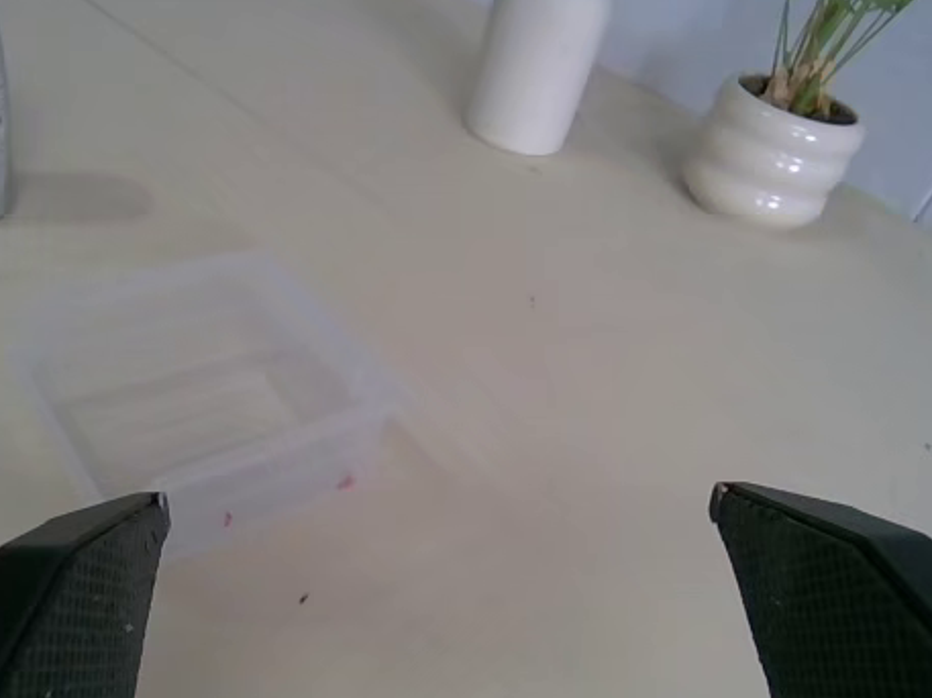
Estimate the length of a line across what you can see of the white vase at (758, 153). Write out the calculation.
Actual size ≈ 9.4 cm
Edges: (701, 137), (840, 177)
Size in the image = √((840 - 701)² + (177 - 137)²) = 145 px
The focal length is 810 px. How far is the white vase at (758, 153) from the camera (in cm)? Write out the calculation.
Distance = focal length · actual size / size in the image = 810 · 9.4 / 145 = 52.5 cm
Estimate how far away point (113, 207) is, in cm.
40.4
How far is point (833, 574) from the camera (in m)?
0.08
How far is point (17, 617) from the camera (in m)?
0.07
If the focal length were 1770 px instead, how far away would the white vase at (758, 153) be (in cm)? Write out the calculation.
Distance = focal length · actual size / size in the image = 1770 · 9.4 / 145 = 114.7 cm
